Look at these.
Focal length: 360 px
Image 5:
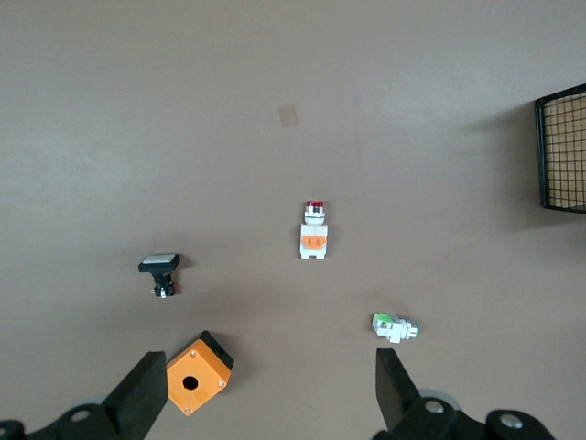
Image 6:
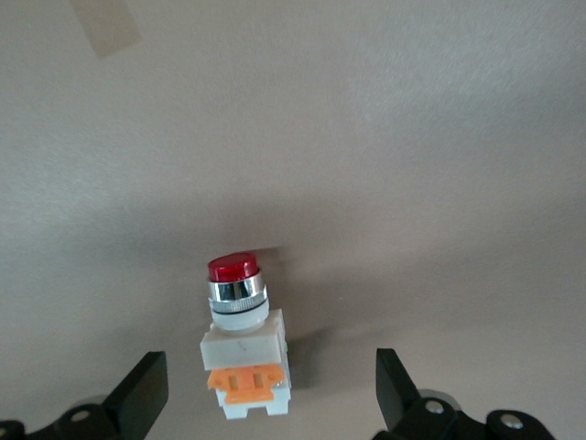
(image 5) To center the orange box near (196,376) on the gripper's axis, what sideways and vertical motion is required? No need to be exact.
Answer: 128 millimeters to the left, then 179 millimeters down.
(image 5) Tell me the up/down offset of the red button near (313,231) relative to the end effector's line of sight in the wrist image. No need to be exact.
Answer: 22 millimeters up.
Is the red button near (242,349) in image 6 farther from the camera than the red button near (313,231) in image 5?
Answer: No.
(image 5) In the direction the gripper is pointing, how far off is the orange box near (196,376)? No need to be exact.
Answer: ~315 millimeters.
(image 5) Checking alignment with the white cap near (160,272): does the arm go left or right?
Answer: Left.
